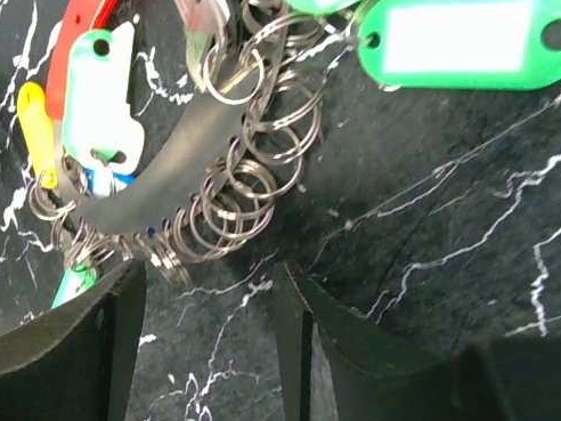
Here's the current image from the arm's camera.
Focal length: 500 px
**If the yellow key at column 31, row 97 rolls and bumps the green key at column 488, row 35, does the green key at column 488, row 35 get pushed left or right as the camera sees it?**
right

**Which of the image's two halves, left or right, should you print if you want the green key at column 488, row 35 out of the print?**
left

